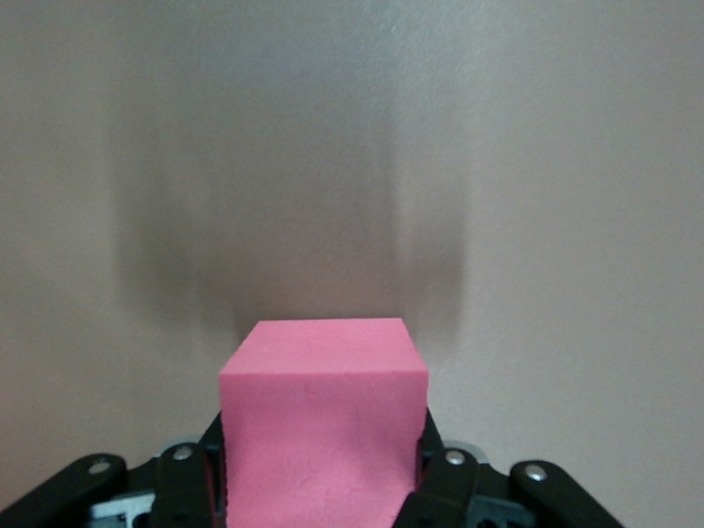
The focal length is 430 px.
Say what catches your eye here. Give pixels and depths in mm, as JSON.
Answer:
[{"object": "pink-red cube", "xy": [322, 422], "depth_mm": 120}]

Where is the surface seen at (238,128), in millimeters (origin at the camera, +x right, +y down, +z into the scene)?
(-47, -57, 172)

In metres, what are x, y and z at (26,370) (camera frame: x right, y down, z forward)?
(-0.144, 0.044, 0.185)

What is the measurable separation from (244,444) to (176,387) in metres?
0.08

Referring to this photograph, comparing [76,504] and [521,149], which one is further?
[521,149]

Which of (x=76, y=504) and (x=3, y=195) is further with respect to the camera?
(x=3, y=195)

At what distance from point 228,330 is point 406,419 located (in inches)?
3.68

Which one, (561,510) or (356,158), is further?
(356,158)

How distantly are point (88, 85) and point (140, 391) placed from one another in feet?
0.42

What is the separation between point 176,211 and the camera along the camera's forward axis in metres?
0.18

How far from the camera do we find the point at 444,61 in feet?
0.55

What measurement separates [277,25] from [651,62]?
149mm

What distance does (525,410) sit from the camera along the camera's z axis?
7.30 inches

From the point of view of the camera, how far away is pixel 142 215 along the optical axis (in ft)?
0.58

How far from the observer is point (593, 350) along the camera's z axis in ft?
0.60

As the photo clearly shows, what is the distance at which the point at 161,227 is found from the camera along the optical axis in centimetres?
17.7

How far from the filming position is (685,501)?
0.19 metres

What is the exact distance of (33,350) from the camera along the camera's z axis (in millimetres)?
184
